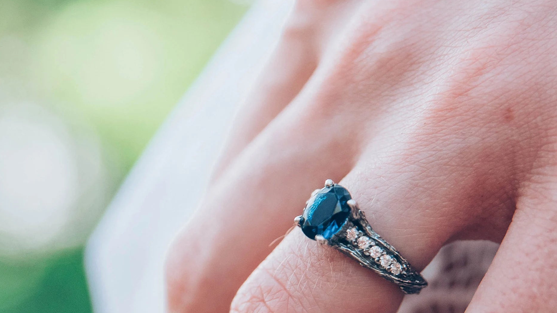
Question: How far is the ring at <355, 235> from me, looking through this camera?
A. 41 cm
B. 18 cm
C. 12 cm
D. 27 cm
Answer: C

